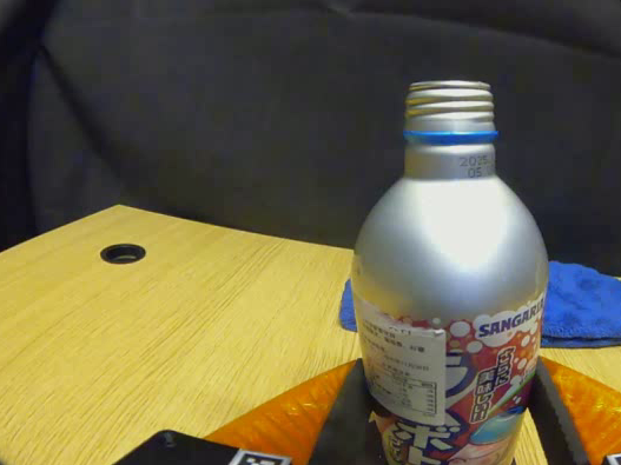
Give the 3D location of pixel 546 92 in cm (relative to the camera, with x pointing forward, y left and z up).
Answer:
(27.9, -21.3, 15.2)

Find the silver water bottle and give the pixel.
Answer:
(451, 268)

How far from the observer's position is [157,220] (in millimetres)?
456

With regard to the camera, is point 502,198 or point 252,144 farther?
point 252,144

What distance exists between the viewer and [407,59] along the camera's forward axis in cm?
31.0

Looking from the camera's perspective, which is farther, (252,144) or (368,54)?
(252,144)

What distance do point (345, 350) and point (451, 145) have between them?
0.199m

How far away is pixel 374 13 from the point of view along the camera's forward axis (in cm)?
30.1

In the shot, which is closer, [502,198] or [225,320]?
[502,198]

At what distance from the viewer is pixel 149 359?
21.8 cm

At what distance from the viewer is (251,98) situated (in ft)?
1.233

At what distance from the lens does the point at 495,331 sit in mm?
85

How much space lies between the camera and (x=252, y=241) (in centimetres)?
42.0

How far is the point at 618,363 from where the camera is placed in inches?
7.89

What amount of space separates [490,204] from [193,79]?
1.310 ft

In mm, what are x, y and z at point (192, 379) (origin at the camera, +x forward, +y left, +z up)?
(206, 78, -98)

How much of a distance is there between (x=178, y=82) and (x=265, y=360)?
0.351 metres

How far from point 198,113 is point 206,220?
14.3 centimetres
